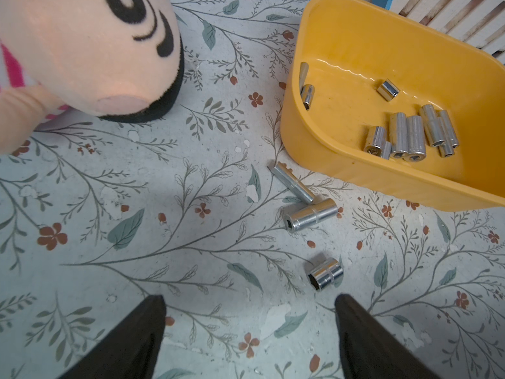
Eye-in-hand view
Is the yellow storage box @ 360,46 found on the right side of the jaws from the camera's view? Yes
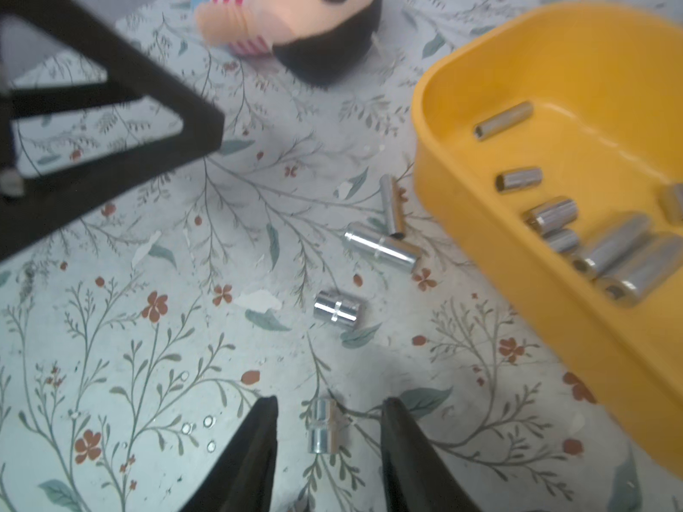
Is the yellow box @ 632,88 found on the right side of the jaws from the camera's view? Yes
